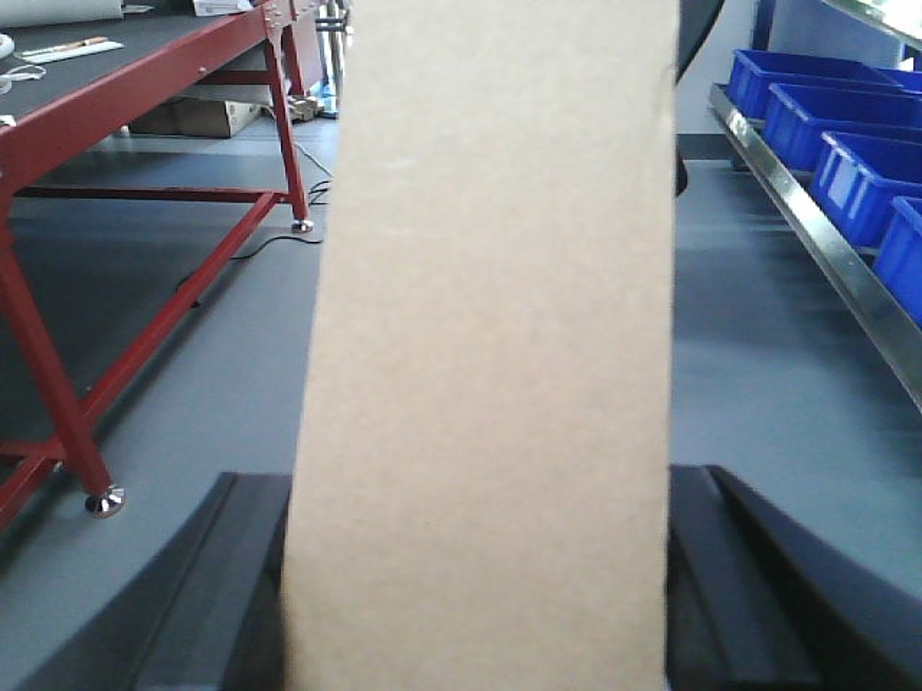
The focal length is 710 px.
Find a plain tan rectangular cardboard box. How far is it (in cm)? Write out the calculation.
Location: (490, 288)
Endpoints: (311, 342), (669, 349)
Size in the image = √((669 - 311)² + (349 - 342)²) = 358 px
True size ≈ 4.4 cm
Depth = focal length · true size / size in the image = 710 · 4.4 / 358 = 8.7 cm
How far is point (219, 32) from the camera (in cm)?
188.5
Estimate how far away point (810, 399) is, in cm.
172.3
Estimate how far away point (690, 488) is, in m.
0.10
